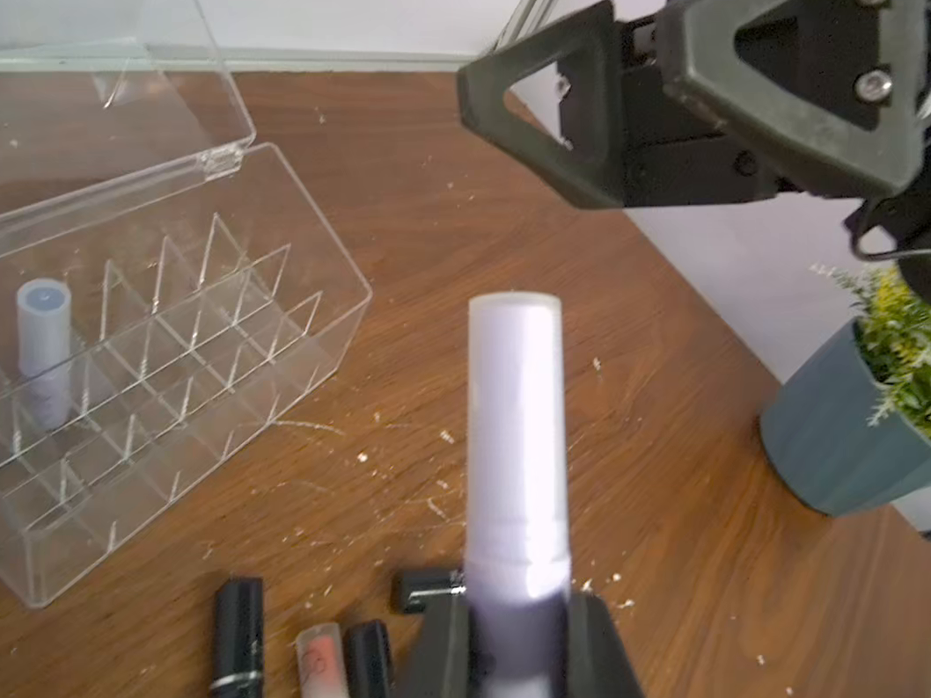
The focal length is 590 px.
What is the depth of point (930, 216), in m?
0.22
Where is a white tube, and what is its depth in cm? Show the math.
Position in the image: (518, 568)
Edges: (467, 523), (567, 523)
Span in pixels = 567 - 467 = 100 px
True span ~ 1.4 cm
Distance from the camera = focal length * true span / span in pixels = 590 * 1.4 / 100 = 8.3 cm
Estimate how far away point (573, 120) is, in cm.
20.3
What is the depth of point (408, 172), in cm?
52.4
